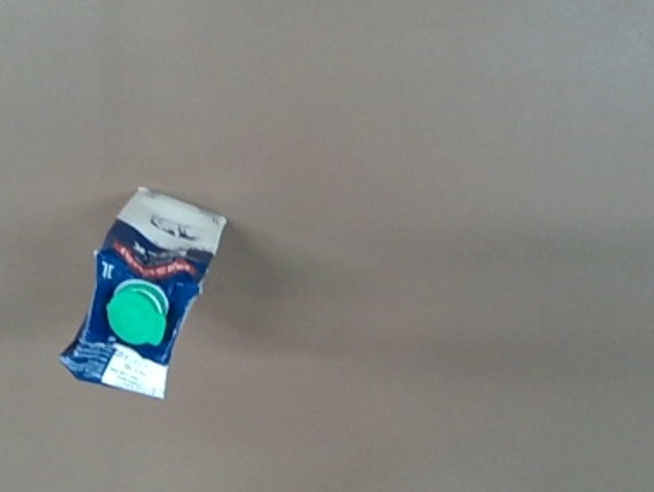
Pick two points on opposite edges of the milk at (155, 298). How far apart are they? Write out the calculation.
Physical size ≈ 5.3 cm
Opposite edges: (98, 278), (187, 310)
Apparent size = √((187 - 98)² + (310 - 278)²) = 95 px
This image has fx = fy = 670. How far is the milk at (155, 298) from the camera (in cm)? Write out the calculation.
Distance = focal length × physical size / apparent size = 670 × 5.3 / 95 = 37.4 cm
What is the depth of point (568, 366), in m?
0.598
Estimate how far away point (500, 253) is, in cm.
56.4
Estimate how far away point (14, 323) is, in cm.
58.1
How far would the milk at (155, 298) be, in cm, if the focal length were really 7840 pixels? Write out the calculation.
Distance = focal length × physical size / apparent size = 7840 × 5.3 / 95 = 437.4 cm
